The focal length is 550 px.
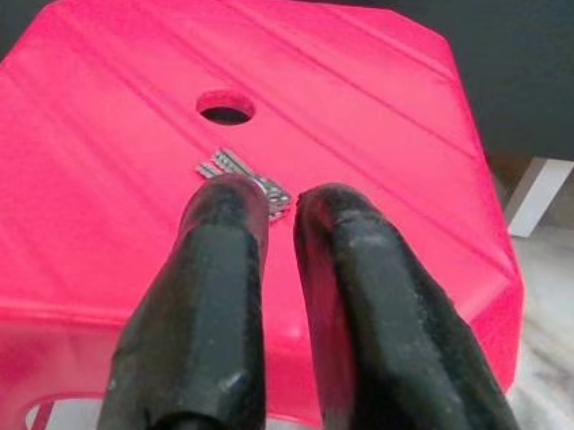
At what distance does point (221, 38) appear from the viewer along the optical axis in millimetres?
319

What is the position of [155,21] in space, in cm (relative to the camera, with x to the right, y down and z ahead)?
(-8.1, -11.8, 33.3)

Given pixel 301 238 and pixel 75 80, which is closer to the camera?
pixel 301 238

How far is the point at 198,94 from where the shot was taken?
28.2cm

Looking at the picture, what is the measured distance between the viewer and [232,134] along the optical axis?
0.262 metres

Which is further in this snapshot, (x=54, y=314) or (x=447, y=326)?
(x=54, y=314)

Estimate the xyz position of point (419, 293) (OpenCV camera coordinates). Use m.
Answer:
(0.015, 0.009, 0.065)

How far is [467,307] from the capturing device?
0.211m

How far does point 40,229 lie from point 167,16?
0.175 meters

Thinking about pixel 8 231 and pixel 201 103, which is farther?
pixel 201 103

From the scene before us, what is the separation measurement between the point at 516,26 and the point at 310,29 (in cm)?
27.3

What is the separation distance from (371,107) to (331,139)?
35mm

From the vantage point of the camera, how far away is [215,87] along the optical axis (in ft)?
0.940

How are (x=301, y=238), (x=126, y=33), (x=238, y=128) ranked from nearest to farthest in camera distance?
1. (x=301, y=238)
2. (x=238, y=128)
3. (x=126, y=33)

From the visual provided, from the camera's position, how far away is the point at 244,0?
0.361 meters

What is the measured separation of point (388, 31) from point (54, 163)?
215 millimetres

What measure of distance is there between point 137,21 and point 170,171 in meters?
0.137

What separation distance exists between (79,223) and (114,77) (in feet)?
0.333

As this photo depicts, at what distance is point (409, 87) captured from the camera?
302 millimetres

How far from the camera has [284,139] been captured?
26.2cm

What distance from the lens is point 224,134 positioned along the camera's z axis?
26.3 cm

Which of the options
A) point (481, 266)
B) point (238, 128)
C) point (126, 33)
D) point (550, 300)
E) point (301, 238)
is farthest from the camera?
point (550, 300)

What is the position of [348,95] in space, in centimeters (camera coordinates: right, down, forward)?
(3.1, -6.2, 29.0)
